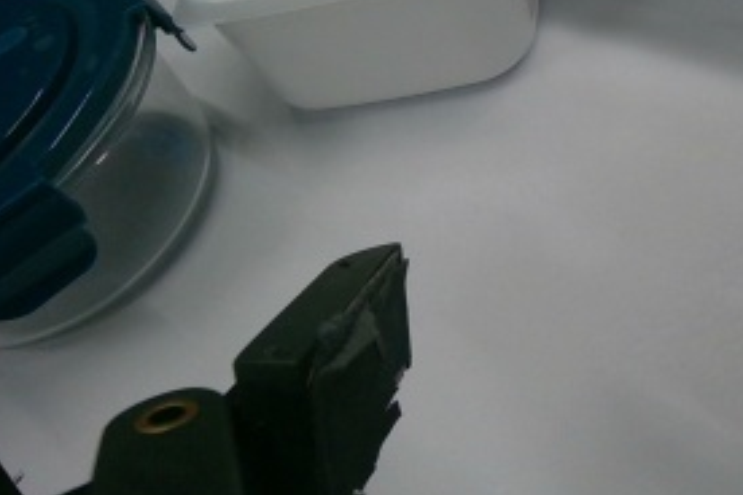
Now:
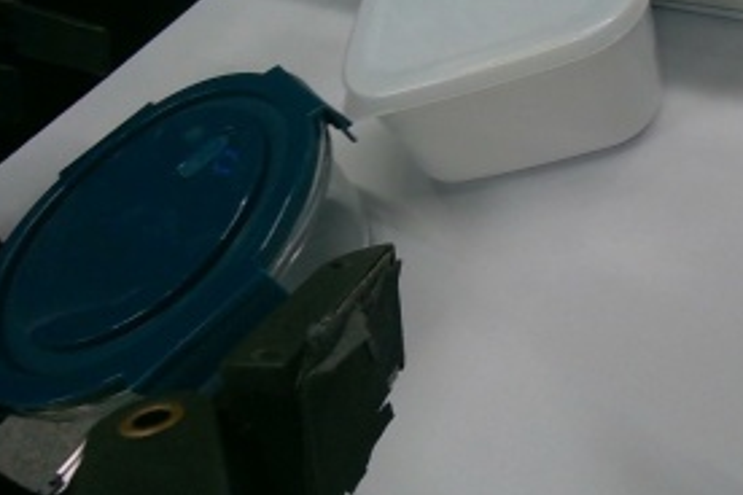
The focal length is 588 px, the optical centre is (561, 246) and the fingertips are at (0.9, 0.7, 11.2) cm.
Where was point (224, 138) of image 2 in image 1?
[25, 29]
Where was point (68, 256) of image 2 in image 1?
out of view
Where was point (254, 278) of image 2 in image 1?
[32, 184]
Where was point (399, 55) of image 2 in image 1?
out of view
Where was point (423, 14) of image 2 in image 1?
out of view
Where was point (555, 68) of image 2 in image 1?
out of view
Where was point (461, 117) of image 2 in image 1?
[310, 33]
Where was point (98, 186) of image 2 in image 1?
out of view
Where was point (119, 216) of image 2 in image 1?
out of view
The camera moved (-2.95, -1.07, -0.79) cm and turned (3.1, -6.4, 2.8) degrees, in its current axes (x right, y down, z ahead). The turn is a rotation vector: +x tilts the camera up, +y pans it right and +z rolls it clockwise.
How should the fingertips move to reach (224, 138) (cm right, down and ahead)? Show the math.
Same point in image 1: (25, 29)
Lens distortion: small
Corrected for the turn = (25, 29) rotated by (-3.1, 6.4, -2.8) degrees = (134, 104)
Shift in x = 134 - 224 = -90 px
Pixels from centre = 134 - 561 = -427 px
Depth = (focal length * move right - pixels from centre * move ahead) / shift = (588 * (-2.95) - (-427) * (-0.79)) / (-90) = (-1734.6 - 337.33) / (-90) = -2071.93 / (-90) = 23.0 cm
Right of the camera = (x - centre x) * depth / focal length = (224 - 561) * 23.0 / 588 = -13.2 cm
Down from the camera = (y - centre y) * depth / focal length = (138 - 246) * 23.0 / 588 = -4.2 cm
Offset = (right, down, depth) - fingertips = (-13.2, -4.2, 23.0) - (0.9, 0.7, 11.2) = (-14.1, -4.9, 11.8) cm
Between the fingers? no
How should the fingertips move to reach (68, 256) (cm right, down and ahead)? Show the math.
Same point in image 1: out of view, so can't triangulate
Estimated depth: about 21.4 cm
Right of the camera: about -18.2 cm
Down from the camera: about 0.4 cm
Offset = (right, down, depth) - fingertips = (-18.2, 0.4, 21.4) - (0.9, 0.7, 11.2) = (-19.1, -0.3, 10.2) cm
Between the fingers? no
